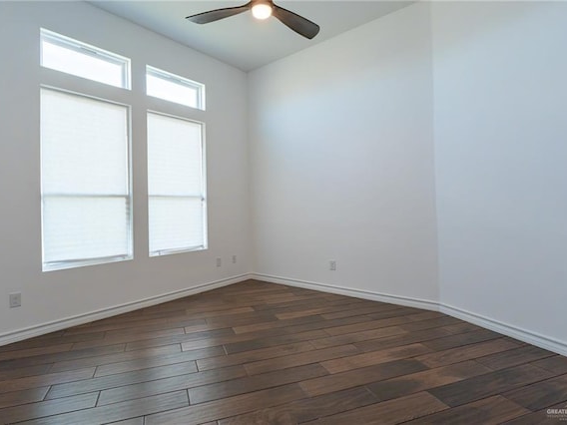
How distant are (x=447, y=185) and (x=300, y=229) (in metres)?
1.93

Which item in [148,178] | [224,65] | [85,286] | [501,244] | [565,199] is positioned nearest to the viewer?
[565,199]

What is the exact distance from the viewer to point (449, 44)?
2.97m

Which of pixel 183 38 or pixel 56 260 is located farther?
pixel 183 38

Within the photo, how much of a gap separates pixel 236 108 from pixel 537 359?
4411 millimetres

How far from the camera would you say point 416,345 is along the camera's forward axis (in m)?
2.40

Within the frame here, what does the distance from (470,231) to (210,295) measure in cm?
302

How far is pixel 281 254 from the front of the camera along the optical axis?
14.8ft

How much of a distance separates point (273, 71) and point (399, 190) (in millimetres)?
2594

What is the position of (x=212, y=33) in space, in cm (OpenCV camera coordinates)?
(-85, -214, 370)

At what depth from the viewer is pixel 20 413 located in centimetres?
167

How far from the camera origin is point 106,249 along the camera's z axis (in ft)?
10.7

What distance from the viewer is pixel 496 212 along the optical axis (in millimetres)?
2598

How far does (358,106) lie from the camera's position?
369 centimetres

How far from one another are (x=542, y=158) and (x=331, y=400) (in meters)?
2.25

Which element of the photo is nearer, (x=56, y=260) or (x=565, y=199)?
(x=565, y=199)

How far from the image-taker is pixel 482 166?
8.84ft

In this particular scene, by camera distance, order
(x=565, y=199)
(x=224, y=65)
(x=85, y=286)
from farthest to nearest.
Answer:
(x=224, y=65), (x=85, y=286), (x=565, y=199)

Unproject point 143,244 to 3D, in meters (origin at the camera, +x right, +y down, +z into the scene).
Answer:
(-1.61, 0.37, 3.54)

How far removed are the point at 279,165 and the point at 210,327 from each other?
8.16 feet

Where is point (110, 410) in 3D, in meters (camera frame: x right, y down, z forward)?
(-0.94, 1.07, 1.67)

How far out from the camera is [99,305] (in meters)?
3.15

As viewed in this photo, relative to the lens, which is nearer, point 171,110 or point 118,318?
point 118,318
